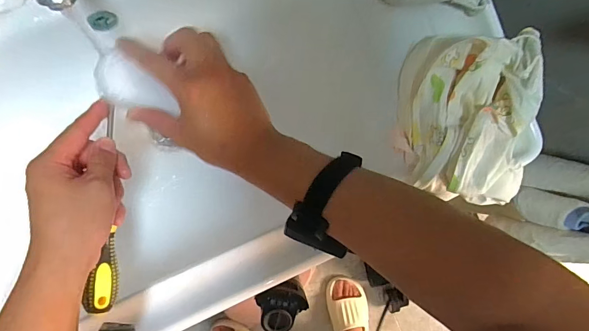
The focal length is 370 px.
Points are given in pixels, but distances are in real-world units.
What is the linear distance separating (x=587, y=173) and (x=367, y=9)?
0.393 metres

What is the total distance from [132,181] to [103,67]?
0.196 m

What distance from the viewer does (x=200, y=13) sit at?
46.1 centimetres

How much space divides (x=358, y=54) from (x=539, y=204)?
14.60 inches

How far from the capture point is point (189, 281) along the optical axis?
41.5cm

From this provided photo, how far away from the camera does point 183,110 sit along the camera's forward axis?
1.132 ft

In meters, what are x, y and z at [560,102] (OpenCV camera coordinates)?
(0.394, -0.093, 0.536)

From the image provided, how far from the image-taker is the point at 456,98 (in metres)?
0.409

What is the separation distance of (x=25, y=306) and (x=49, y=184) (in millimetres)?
98

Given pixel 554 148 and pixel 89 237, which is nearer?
pixel 89 237

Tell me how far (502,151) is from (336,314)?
2.912ft

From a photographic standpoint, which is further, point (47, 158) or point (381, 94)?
point (381, 94)

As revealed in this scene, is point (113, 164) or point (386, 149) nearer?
point (113, 164)

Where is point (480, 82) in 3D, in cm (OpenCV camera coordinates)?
(20.1, -8.8, 39.6)

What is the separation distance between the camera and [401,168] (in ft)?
1.425

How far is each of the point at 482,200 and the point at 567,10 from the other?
30.8 cm

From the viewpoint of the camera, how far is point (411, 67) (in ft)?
1.415

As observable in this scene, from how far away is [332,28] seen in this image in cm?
46.1

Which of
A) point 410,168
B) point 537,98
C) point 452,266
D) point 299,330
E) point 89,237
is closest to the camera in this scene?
point 452,266

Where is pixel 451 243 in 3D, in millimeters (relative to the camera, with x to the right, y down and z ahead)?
(124, 62, 282)

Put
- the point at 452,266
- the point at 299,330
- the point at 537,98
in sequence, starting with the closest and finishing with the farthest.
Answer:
the point at 452,266 → the point at 537,98 → the point at 299,330

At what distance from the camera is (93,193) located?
0.334 m

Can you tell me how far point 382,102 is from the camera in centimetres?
45.1
